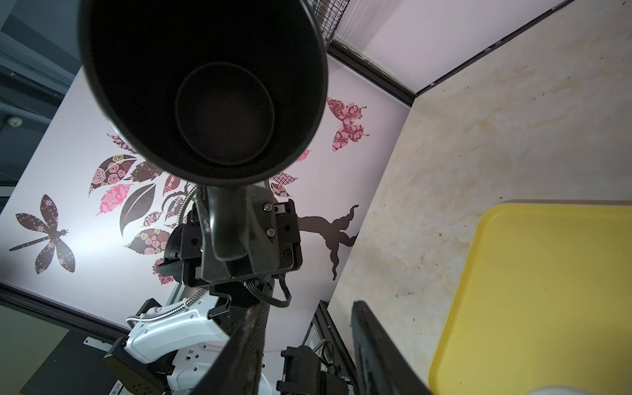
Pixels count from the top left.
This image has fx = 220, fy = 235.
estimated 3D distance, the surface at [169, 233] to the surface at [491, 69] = 0.90 m
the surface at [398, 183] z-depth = 0.61 m
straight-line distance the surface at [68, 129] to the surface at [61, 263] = 0.36 m
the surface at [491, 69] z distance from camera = 0.46 m
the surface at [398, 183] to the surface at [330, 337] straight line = 0.43 m
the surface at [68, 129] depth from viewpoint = 0.63 m
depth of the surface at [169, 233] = 0.67 m
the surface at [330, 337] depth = 0.59 m
